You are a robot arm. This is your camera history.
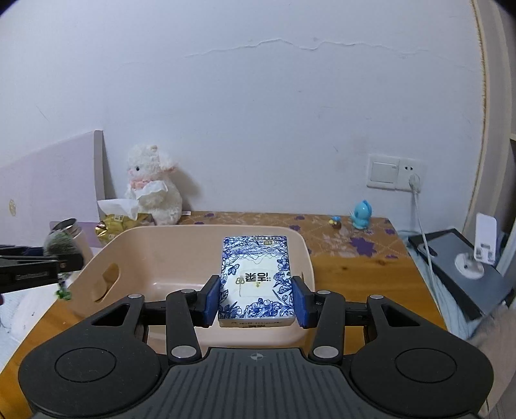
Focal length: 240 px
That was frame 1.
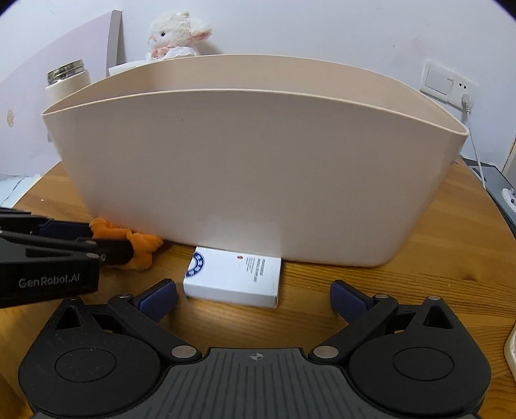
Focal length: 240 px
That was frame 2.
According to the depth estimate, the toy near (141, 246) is 0.15m from the camera.
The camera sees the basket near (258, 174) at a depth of 0.11m.
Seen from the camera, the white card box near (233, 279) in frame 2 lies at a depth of 0.14m.
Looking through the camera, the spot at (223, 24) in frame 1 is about 0.43m away.
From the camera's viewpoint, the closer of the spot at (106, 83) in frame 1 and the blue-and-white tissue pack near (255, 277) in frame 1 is the blue-and-white tissue pack near (255, 277) in frame 1.
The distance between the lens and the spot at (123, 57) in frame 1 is 0.48m.
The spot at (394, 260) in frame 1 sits 0.44m from the camera.
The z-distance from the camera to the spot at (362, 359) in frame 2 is 0.05m.
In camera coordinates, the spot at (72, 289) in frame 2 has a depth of 0.08m.
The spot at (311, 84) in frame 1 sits 0.48m from the camera.
